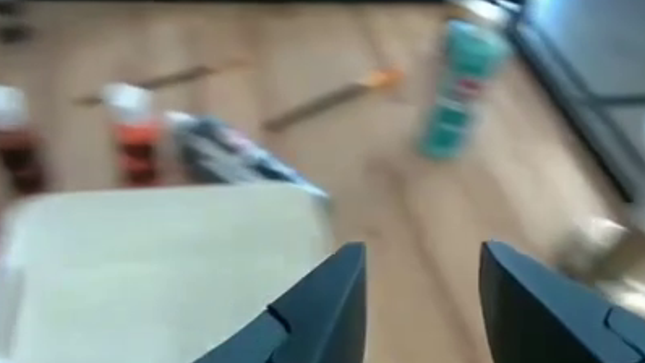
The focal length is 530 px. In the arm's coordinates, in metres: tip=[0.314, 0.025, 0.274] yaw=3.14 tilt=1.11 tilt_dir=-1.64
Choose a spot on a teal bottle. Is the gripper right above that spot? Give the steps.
Teal bottle: pixel (475, 55)
Spot straight below the gripper: below the image
Gap right in the image: about 0.088 m
Gap up in the image: about 0.326 m
Image right, in the arm's axes = (cos(yaw), sin(yaw)) = (cos(3.14), sin(3.14)) = (-1.000, 0.002)
Image up, in the arm's axes = (-sin(yaw), cos(yaw)) = (-0.002, -1.000)
Move = gap right * image right + gap up * image up = 0.088 * (-1.000, 0.002) + 0.326 * (-0.002, -1.000) = (-0.089, -0.326) m
New position = tip + move = (0.314, 0.025) + (-0.089, -0.326) = (0.225, -0.301) m
Distance to move = sqrt((-0.089)^2 + (-0.326)^2) = 0.338 m
Lined up (within 0.02 m)? 0.338 >= 0.02, so no
